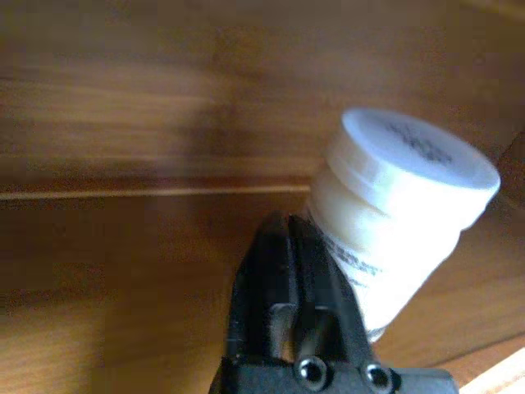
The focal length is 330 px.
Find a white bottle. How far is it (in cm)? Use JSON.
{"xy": [399, 185], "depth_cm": 7.2}
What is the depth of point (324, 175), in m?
0.089
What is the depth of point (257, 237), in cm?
8.7
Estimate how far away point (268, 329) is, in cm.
6.3
